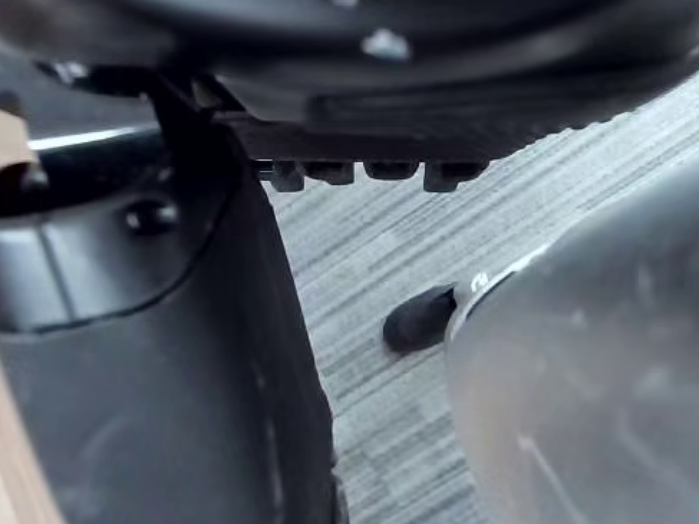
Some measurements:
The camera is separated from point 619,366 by 3 in.
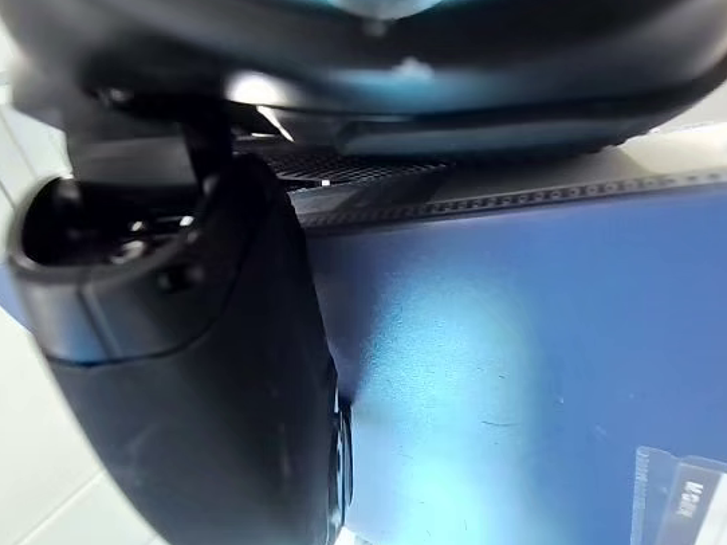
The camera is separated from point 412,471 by 4 in.
